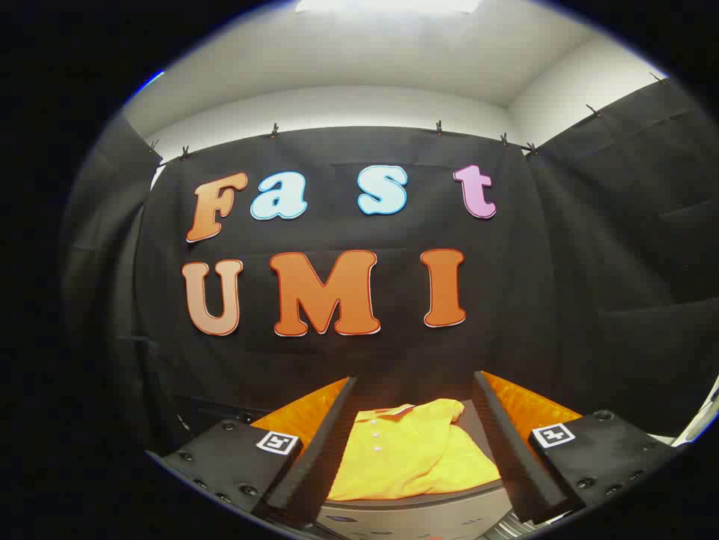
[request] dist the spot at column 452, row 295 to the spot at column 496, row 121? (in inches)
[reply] roughly 65.6 in
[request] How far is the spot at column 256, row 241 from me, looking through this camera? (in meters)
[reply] roughly 0.901 m
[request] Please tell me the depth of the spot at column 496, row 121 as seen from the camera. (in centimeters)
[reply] roughly 134.1 cm
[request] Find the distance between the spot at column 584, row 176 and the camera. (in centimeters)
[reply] roughly 64.4 cm
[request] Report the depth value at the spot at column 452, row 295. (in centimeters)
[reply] roughly 84.2 cm
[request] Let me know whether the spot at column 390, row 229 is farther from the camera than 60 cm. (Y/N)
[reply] Y
